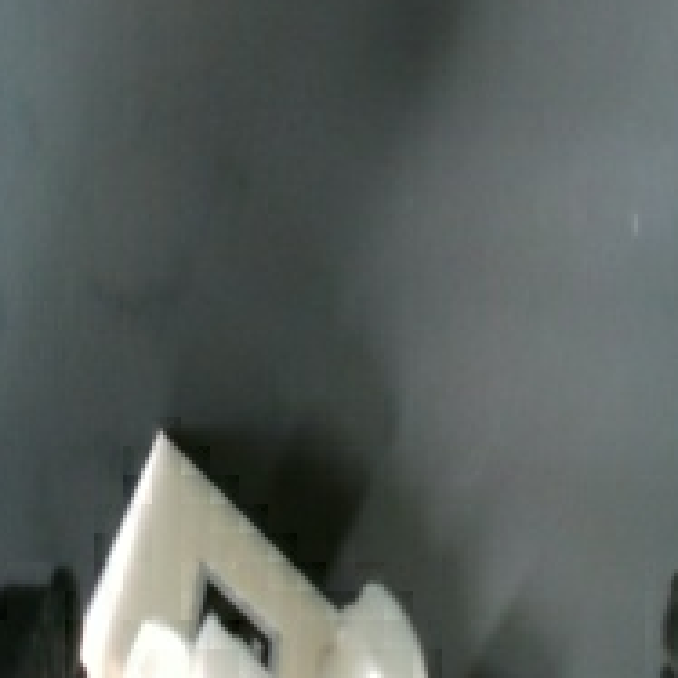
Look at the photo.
How far into the scene is the point at (215, 5), counting from the camera? (in centimetres) Use a full sentence.
Answer:
Seen from the camera, the point at (215, 5) lies at a depth of 13.2 cm.
Depth order question: does the point at (658, 313) come after the point at (407, 600) going away from the camera? Write 1 for yes and 0 for no.
Answer:
0
Could you estimate how far the point at (23, 422) is from the camera? (in centimetres) Use a full sentence.
Answer:
The depth of the point at (23, 422) is 16.1 cm.
